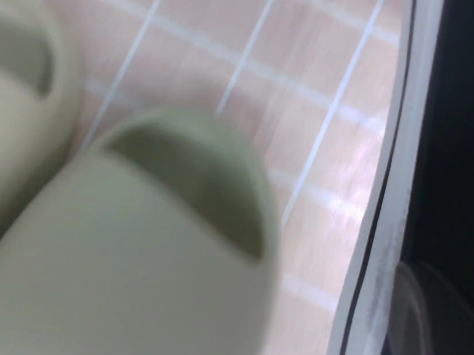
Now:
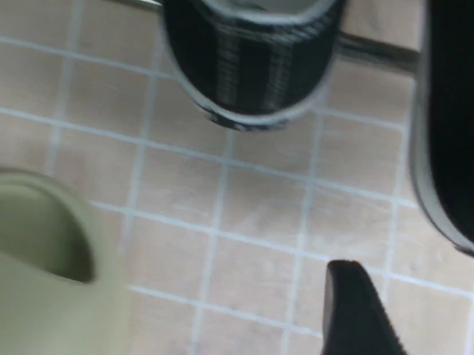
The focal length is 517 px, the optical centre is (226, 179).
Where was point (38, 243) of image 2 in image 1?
[201, 195]
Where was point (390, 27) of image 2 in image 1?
out of view
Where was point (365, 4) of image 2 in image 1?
out of view
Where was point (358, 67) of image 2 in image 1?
out of view
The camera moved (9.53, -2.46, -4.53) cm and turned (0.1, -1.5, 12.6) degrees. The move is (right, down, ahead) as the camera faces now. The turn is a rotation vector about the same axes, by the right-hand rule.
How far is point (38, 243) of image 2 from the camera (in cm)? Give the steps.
In image 1: (201, 195)
Lens distortion: small
Corrected for the turn = (201, 195) rotated by (-0.1, 1.5, -12.6) degrees = (219, 199)
Disparity in x = 219 − 38 = 181 px
Pixels from centre = 219 − 226 = -7 px
Depth = (focal length × move right − pixels from centre × move ahead) ÷ disparity = (517 × 9.53 − (-7) × (-4.53)) ÷ 181 = (4927.01 − 31.71) ÷ 181 = 4895.3 ÷ 181 = 27.0 cm
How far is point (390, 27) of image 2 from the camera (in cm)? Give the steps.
In image 1: out of view, so can't triangulate
Depth ≈ 29.2 cm
